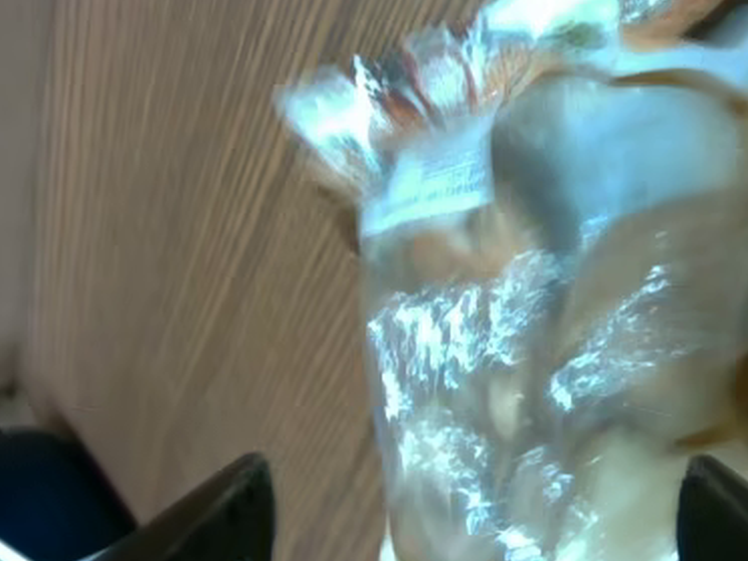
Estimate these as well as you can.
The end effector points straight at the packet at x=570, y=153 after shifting 22 mm right and 29 mm up.
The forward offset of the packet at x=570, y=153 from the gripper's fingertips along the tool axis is 75 mm.
